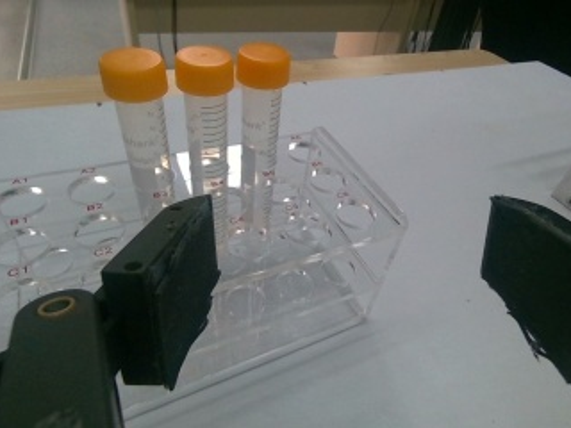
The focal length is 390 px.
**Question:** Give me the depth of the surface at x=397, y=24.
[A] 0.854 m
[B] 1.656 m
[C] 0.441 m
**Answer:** B

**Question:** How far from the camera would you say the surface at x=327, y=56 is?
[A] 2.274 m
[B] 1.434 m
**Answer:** A

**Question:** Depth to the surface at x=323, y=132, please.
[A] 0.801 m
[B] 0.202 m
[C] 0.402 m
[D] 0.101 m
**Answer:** B

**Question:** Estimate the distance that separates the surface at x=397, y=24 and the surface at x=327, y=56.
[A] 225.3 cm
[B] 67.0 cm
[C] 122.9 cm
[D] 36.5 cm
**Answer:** B

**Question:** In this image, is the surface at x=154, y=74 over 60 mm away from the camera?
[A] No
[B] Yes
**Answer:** B

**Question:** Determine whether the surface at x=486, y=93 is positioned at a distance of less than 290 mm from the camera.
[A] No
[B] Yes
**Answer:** A

